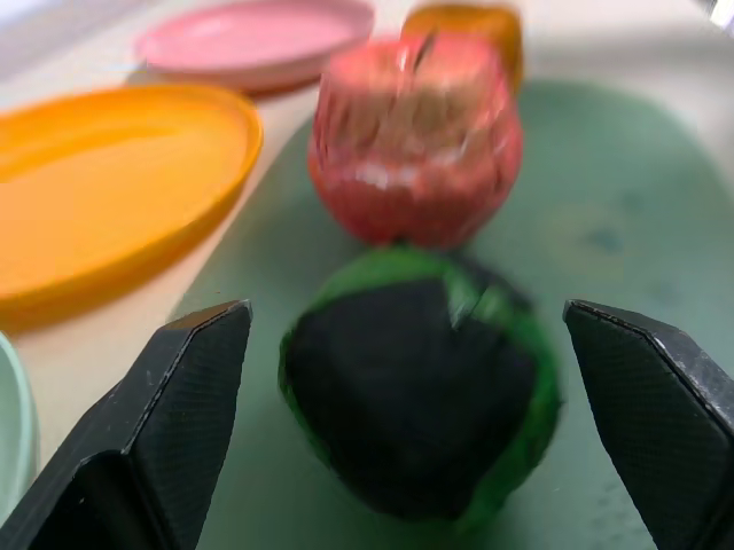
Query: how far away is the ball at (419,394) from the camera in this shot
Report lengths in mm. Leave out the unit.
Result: 79
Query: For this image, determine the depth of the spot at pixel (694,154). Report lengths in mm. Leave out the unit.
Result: 209
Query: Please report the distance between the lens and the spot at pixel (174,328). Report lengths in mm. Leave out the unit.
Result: 77
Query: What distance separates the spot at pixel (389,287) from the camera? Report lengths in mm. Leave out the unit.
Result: 90
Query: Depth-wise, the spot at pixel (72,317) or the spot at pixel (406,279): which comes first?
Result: spot at pixel (406,279)
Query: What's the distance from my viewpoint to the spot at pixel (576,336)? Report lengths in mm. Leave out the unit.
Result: 98
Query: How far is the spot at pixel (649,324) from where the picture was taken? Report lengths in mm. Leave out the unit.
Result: 76
